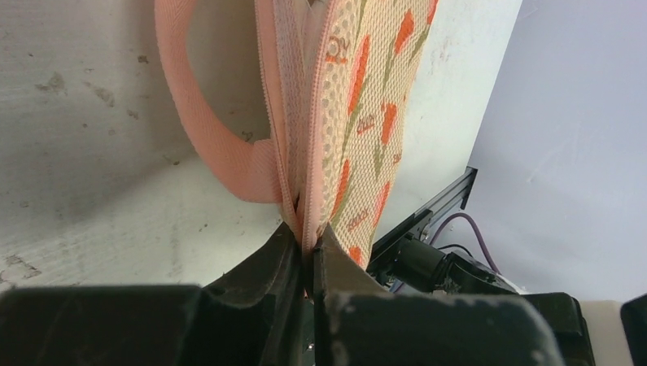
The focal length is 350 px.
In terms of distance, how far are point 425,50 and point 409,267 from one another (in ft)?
0.884

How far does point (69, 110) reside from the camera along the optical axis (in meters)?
0.126

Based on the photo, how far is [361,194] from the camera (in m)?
0.178

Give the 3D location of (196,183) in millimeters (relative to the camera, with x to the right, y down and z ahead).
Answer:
(-67, 0, 184)

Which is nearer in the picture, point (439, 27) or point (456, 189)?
point (439, 27)

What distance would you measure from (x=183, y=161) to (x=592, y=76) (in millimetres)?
618

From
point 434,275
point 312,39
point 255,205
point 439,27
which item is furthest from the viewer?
point 434,275

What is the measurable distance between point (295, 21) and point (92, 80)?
79 mm

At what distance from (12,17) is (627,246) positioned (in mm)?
762

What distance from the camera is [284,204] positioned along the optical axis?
0.410ft

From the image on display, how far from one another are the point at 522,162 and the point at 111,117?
2.182 ft

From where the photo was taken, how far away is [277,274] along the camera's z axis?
8.6 cm

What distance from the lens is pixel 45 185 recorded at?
0.129m

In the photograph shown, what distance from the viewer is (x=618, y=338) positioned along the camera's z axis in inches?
7.61

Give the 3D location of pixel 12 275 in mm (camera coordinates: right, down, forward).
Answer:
(-119, 35, 132)

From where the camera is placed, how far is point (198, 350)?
3.7cm

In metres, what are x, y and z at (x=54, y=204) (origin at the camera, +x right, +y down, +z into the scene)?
(-0.105, 0.008, 0.134)

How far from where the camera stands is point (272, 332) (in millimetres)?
62

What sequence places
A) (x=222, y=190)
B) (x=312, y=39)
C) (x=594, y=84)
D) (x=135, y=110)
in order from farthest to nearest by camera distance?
(x=594, y=84) > (x=222, y=190) > (x=135, y=110) > (x=312, y=39)

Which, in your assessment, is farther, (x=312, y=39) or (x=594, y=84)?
(x=594, y=84)

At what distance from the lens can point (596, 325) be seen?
0.200 meters

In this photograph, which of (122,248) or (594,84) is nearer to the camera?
(122,248)
